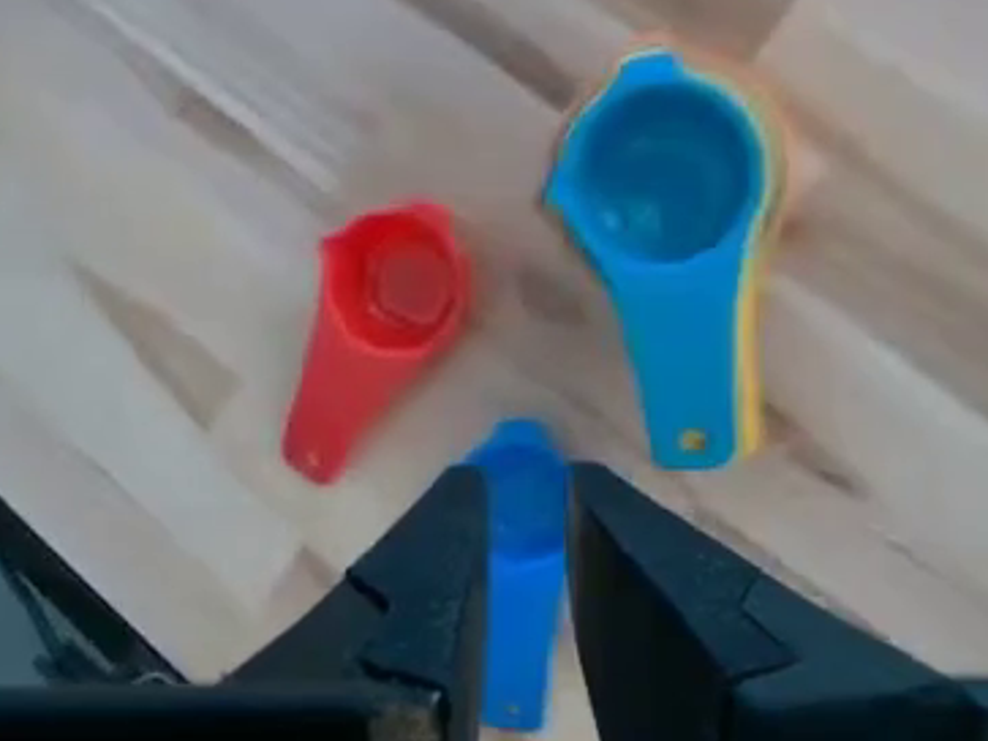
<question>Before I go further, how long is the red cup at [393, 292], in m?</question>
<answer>approximately 0.100 m</answer>
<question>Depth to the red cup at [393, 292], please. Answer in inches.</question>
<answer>approximately 15.1 in</answer>
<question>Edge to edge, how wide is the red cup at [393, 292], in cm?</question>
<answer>approximately 5.4 cm</answer>
